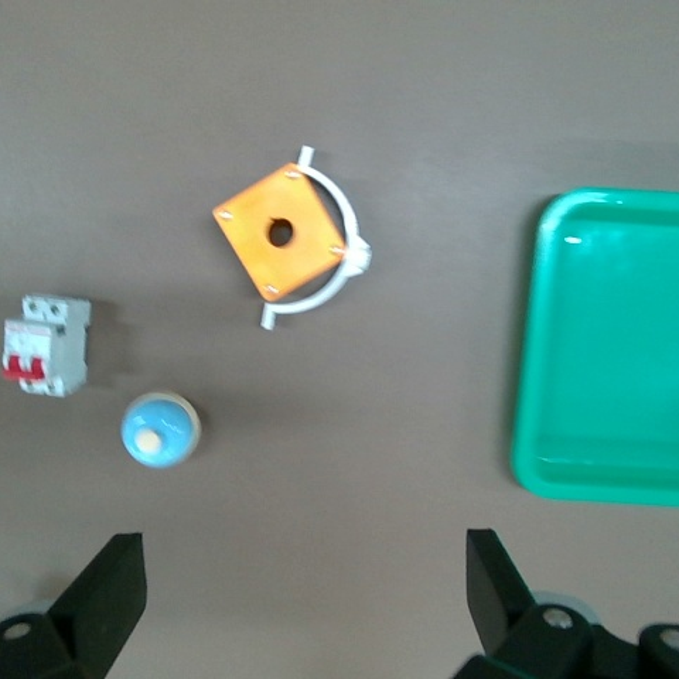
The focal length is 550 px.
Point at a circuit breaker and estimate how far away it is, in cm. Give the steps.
Location: (44, 360)
Edges: (43, 394), (48, 298)
Apparent size = √((48 - 43)² + (394 - 298)²) = 96 px
Physical size ≈ 7.8 cm
Depth = focal length × physical size / apparent size = 550 × 7.8 / 96 = 44.7 cm
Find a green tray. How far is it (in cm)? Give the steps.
Location: (654, 402)
Edges: (650, 502), (669, 193)
Apparent size = √((669 - 650)² + (502 - 193)²) = 310 px
Physical size ≈ 26.1 cm
Depth = focal length × physical size / apparent size = 550 × 26.1 / 310 = 46.3 cm
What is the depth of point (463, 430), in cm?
49.3
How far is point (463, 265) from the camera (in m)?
0.47
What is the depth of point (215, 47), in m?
0.44
